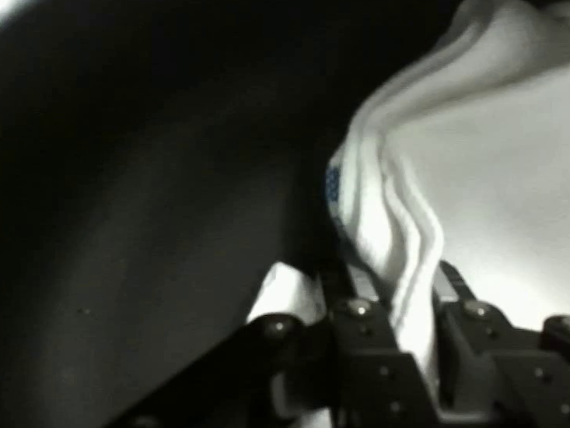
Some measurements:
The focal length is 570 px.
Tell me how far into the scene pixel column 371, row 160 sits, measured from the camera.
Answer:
16.4 cm
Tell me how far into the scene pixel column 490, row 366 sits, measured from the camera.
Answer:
10.6 cm
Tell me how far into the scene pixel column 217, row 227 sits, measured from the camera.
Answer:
18.1 cm
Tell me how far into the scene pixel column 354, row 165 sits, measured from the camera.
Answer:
16.6 cm
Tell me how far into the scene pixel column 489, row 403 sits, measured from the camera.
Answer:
10.6 cm
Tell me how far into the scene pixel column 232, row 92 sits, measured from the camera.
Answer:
16.5 cm
